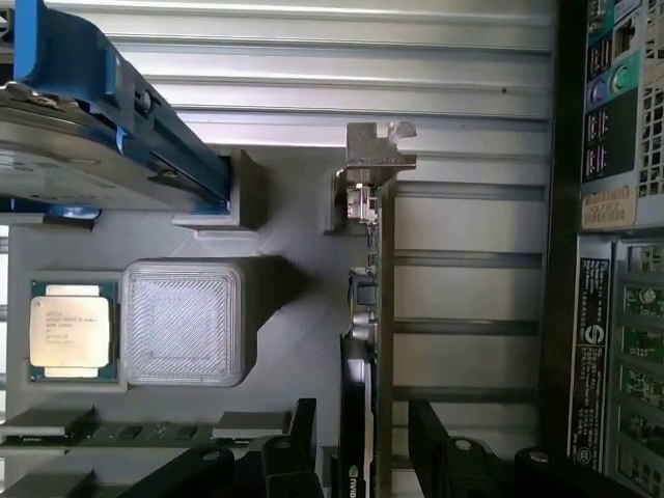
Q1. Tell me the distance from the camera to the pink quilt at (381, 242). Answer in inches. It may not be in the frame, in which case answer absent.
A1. absent

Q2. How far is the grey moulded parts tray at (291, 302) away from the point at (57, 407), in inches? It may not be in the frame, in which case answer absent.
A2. 5.6

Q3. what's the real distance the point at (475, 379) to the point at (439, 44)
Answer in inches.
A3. 7.7

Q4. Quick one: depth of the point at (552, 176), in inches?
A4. 8.5

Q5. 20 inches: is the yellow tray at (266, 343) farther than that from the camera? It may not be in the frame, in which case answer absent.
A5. absent

